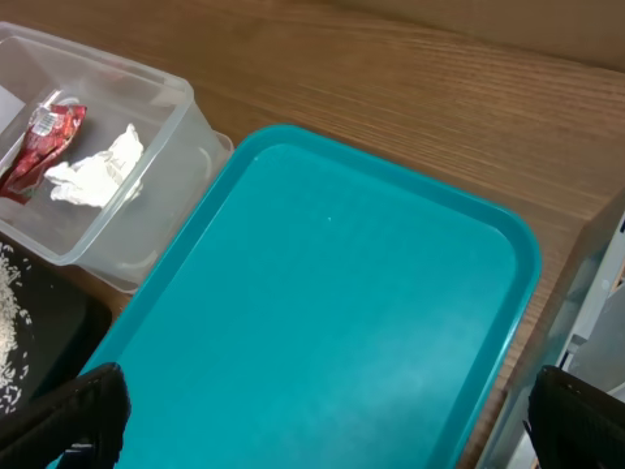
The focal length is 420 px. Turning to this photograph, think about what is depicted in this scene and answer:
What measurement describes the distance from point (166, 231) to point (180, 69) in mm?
240

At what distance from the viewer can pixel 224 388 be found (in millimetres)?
356

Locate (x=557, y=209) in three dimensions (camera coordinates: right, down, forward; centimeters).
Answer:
(20.6, -2.1, 34.5)

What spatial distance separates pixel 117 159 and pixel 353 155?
260 mm

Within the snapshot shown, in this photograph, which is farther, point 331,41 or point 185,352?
point 331,41

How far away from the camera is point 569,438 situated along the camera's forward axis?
0.079 m

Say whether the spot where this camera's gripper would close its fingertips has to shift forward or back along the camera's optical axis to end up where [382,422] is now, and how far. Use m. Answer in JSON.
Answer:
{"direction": "forward", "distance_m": 0.220}

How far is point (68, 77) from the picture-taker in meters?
0.516

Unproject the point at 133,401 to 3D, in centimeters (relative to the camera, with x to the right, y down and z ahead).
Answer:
(-15.6, 14.6, 37.3)

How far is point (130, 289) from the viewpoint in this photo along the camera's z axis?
0.415 m

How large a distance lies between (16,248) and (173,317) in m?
0.226

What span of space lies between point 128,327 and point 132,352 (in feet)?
0.075

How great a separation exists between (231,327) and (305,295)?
7.2cm

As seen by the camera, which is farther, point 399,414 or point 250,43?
point 250,43

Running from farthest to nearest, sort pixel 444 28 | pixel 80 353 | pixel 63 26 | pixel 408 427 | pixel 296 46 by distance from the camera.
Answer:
1. pixel 63 26
2. pixel 296 46
3. pixel 444 28
4. pixel 80 353
5. pixel 408 427

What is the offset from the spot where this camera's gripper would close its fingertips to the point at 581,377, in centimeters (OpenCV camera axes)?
(13.7, 4.0, 11.9)

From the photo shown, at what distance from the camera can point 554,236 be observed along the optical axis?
1.107 ft

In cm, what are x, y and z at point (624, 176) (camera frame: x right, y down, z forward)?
(26.0, -4.8, 34.0)

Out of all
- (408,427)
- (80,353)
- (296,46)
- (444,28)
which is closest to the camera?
(408,427)

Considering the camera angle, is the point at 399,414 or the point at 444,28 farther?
the point at 444,28

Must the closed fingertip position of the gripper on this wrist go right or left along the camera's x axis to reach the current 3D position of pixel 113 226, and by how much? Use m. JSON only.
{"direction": "left", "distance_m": 0.161}

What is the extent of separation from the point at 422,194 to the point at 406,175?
0.022m

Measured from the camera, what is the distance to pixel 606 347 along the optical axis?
207 mm

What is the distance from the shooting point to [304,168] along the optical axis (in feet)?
1.380

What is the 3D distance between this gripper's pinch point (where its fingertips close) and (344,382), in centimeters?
25.3

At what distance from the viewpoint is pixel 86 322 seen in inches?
15.49

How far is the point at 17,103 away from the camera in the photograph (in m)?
0.527
